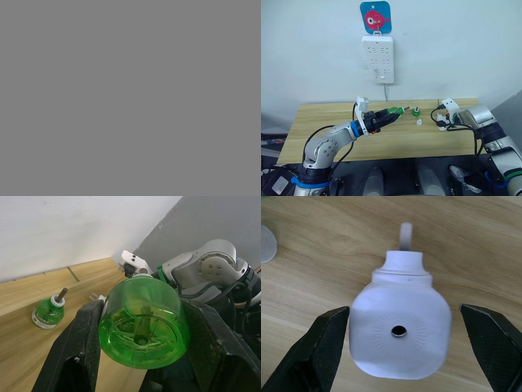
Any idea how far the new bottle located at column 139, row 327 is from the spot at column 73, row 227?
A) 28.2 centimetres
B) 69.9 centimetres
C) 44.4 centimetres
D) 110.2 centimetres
A
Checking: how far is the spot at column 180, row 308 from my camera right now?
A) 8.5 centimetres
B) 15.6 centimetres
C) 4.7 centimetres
A
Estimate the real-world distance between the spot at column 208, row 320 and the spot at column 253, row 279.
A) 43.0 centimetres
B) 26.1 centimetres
B
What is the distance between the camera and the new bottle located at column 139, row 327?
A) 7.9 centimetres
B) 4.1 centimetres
A
